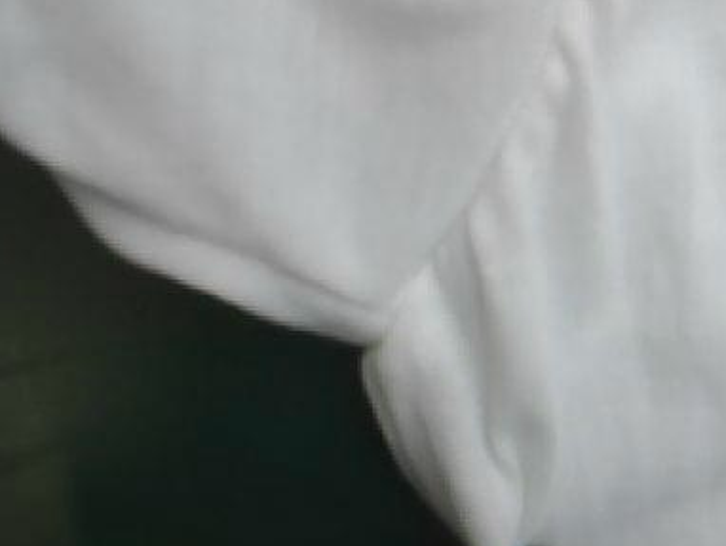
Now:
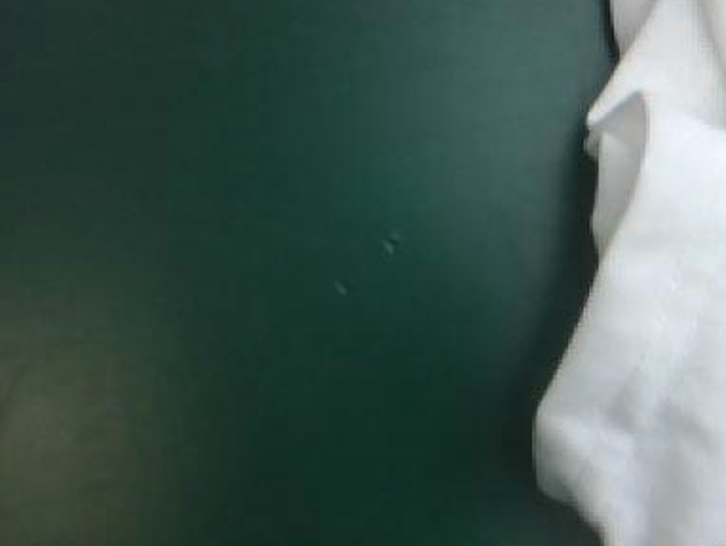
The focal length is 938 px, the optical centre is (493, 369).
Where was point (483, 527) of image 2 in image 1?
out of view
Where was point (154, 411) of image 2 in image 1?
out of view
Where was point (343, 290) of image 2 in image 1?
out of view
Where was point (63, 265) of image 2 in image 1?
out of view
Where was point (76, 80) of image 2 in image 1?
out of view
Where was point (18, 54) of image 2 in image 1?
out of view
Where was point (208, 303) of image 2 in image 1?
out of view
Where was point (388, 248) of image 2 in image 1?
out of view
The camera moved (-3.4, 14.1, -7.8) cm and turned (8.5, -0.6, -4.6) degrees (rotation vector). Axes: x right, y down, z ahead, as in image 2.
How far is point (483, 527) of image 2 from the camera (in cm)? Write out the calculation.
Match in image 1: out of view, so can't triangulate
Depth by eye ≈ 20.2 cm
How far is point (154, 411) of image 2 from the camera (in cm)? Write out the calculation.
Match in image 1: out of view, so can't triangulate
Depth by eye ≈ 19.7 cm
